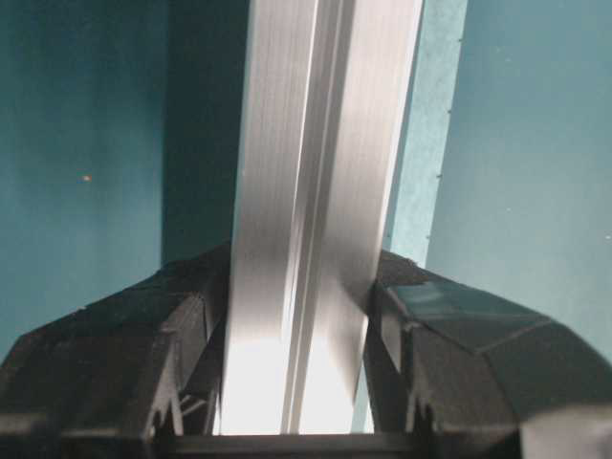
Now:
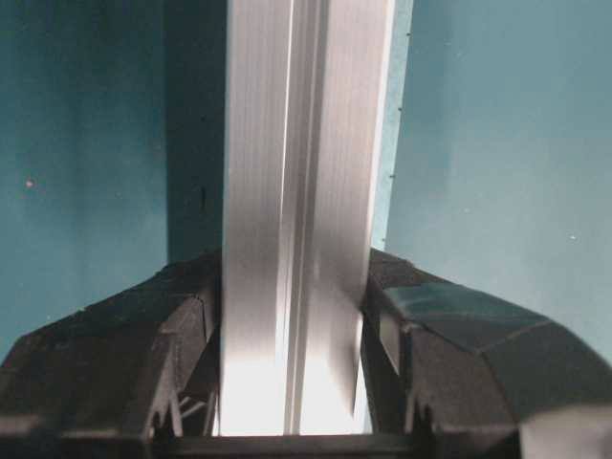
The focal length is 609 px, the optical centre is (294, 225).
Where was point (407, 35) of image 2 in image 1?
[459, 41]
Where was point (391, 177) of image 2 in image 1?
[438, 177]
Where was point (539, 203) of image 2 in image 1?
[578, 204]
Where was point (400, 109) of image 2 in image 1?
[449, 111]
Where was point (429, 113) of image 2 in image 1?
[477, 116]
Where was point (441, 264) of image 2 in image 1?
[481, 261]
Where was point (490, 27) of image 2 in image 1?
[539, 35]
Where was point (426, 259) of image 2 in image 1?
[467, 256]
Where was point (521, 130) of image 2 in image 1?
[564, 134]
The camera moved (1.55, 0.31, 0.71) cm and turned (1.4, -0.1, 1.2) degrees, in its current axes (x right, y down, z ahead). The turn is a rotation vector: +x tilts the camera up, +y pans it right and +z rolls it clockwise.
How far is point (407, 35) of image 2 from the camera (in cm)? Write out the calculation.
Match in image 1: (459, 41)
Lens distortion: small
Corrected for the turn = (459, 41) rotated by (-1.4, 0.1, -1.2) degrees = (455, 54)
Disparity in x = 455 - 407 = 48 px
Pixels from centre = 455 - 294 = 161 px
Depth = (focal length · move right - pixels from centre · move ahead) / disparity = (609 · 1.55 - 161 · 0.71) / 48 = (943.95 - 114.31) / 48 = 829.64 / 48 = 17.3 cm
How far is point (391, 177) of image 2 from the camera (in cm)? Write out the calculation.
Match in image 1: (438, 177)
Lens distortion: small
Corrected for the turn = (438, 177) rotated by (-1.4, 0.1, -1.2) degrees = (438, 189)
Disparity in x = 438 - 391 = 47 px
Pixels from centre = 438 - 294 = 144 px
Depth = (focal length · move right - pixels from centre · move ahead) / disparity = (609 · 1.55 - 144 · 0.71) / 47 = (943.95 - 102.24) / 47 = 841.71 / 47 = 17.9 cm
